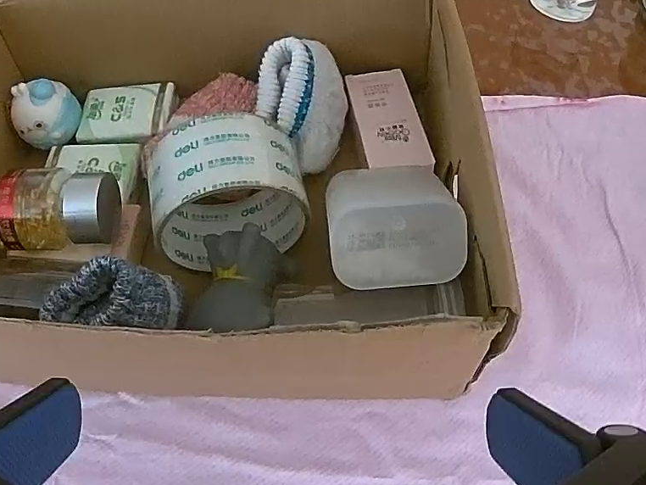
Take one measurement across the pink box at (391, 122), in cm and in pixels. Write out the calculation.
True span ≈ 3.8 cm
Edges: (358, 132), (418, 115)
Apparent span = √((418 - 358)² + (132 - 115)²) = 62 px
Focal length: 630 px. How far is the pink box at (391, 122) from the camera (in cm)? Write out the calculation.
Distance from the camera = focal length · true span / apparent span = 630 · 3.8 / 62 = 38.6 cm
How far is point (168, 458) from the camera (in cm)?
30.2
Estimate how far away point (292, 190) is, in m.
0.302
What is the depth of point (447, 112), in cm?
33.7
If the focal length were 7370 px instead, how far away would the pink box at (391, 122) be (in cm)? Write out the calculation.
Distance from the camera = focal length · true span / apparent span = 7370 · 3.8 / 62 = 451.7 cm
